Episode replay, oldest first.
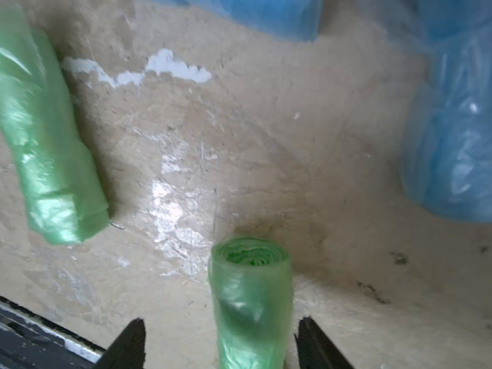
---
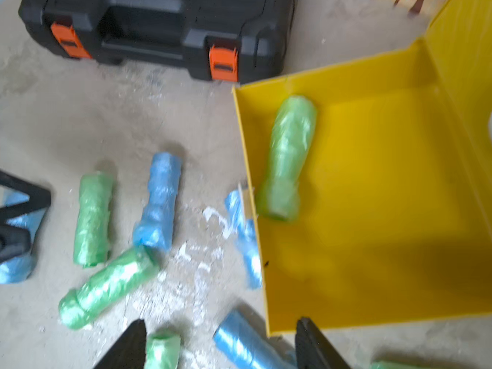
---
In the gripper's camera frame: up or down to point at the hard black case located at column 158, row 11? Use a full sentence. In the gripper's camera frame, the direction toward the hard black case located at column 158, row 11 is up.
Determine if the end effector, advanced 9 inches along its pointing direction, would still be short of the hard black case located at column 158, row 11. Yes.
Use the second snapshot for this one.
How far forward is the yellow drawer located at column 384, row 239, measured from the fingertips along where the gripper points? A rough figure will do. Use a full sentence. Moving straight along its axis, the tool tip reaches the level of the yellow drawer located at column 384, row 239 after 5 inches.
